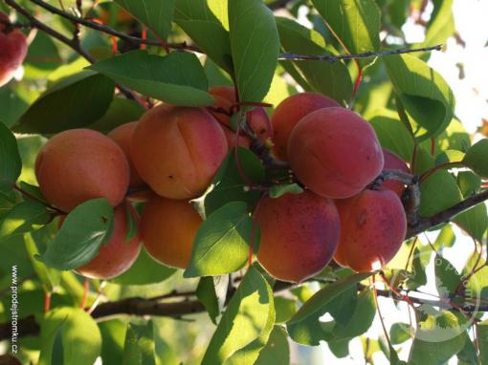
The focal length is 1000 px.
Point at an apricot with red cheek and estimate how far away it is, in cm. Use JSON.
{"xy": [335, 153], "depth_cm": 51.0}
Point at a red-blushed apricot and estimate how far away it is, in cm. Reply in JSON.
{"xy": [178, 150], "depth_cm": 49.8}
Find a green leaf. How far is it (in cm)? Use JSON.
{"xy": [160, 76], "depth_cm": 49.0}
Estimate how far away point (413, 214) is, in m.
0.57
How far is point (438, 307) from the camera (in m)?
0.60
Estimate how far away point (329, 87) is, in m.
0.60
